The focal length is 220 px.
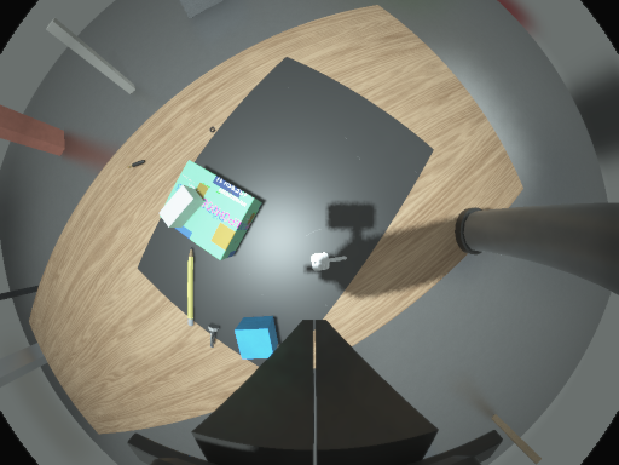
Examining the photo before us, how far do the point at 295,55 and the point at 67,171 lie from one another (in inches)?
85.26

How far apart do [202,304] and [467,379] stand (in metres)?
1.797

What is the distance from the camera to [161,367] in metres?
0.350

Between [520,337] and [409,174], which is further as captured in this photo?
[520,337]

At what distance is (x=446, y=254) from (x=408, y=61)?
1.371 feet

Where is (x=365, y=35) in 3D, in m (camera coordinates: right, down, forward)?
(0.126, -0.441, 0.349)

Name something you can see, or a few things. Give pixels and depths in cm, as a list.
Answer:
- block [256,337]: 29.9 cm
- box [217,212]: 29.2 cm
- pencil [190,287]: 33.9 cm
- key [323,260]: 34.9 cm
- bolt [213,334]: 33.8 cm

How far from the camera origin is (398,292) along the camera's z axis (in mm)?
354

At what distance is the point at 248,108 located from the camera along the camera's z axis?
347 millimetres

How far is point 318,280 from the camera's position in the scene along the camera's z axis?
0.352m

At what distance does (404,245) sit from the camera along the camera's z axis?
35.3 centimetres

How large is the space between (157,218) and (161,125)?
0.634 feet

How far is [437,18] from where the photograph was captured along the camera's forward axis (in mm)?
1048

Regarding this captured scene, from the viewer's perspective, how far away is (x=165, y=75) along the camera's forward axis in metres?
1.029

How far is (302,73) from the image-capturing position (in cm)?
34.8

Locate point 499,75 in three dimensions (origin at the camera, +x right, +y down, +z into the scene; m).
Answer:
(1.654, -1.360, 1.060)

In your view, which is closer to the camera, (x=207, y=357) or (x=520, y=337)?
(x=207, y=357)
